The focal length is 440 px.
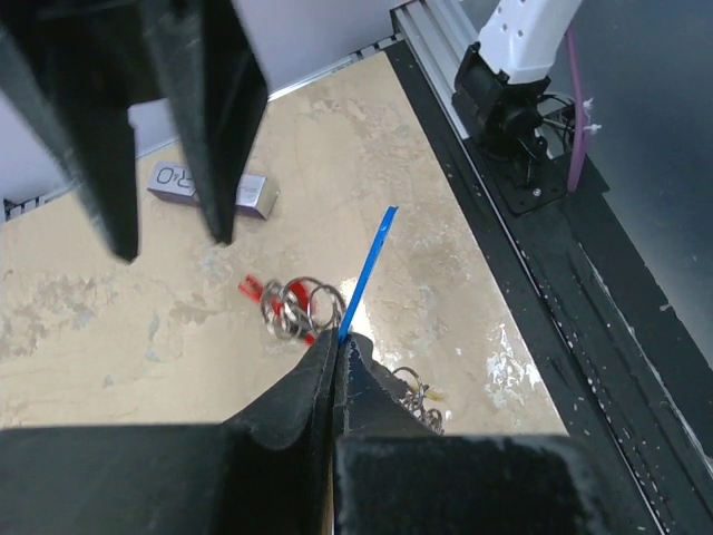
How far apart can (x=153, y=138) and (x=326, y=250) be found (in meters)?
0.396

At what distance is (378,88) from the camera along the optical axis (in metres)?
0.642

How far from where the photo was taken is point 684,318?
0.445 m

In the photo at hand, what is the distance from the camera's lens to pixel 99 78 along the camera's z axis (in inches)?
6.91

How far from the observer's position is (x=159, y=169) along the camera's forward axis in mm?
631

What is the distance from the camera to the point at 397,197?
0.575 metres

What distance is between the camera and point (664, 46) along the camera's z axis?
54.9 centimetres

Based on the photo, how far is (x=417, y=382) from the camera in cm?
49.2

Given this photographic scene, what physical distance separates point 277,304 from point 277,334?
0.038m

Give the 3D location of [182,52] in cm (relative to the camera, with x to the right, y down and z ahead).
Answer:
(-5.9, -7.1, 13.9)

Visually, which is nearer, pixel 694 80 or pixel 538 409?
pixel 538 409

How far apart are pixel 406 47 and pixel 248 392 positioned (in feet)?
1.791

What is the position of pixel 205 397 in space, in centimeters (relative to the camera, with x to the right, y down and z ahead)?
(-19.9, 15.9, 54.5)

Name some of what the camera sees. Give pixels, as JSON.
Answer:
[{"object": "keyring", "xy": [303, 307]}]

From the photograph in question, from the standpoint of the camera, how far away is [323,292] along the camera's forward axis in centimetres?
55.4

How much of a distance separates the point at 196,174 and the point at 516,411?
16.55 inches

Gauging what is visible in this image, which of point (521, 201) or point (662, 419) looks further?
point (521, 201)

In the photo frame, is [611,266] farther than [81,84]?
Yes
